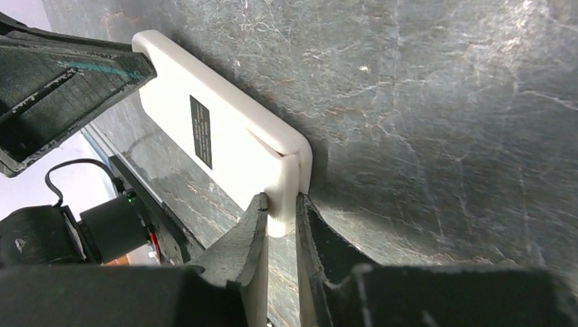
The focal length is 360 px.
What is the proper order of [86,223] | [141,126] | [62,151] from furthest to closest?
[62,151] → [86,223] → [141,126]

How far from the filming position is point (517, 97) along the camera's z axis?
7.9cm

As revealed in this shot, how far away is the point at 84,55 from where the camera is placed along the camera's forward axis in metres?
0.174

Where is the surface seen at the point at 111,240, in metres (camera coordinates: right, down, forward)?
(-0.185, 0.080, 0.370)

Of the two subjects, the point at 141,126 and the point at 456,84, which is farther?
the point at 141,126

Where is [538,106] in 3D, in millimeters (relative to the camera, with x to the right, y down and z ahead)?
(53, -12, 76)

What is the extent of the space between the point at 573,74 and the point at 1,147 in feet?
0.715

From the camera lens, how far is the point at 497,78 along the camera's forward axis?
0.080 metres

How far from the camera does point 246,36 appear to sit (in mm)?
147

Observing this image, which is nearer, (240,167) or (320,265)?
(320,265)

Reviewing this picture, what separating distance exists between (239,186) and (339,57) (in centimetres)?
7.8

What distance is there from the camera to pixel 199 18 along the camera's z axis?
17.0 cm

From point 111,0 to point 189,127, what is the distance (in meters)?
0.143

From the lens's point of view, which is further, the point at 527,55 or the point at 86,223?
the point at 86,223

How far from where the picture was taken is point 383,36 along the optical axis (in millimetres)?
98

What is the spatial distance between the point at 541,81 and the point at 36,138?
0.210 meters

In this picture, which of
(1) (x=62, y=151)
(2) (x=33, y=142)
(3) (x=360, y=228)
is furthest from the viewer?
(1) (x=62, y=151)

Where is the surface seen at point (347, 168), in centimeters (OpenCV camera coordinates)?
(2.1, 0.2, 13.1)

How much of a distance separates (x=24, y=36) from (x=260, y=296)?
0.203 meters

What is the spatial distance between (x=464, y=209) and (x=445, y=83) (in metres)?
0.036

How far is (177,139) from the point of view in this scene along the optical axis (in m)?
0.205

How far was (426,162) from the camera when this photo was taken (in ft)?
0.339

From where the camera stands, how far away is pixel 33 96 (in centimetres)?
17.3
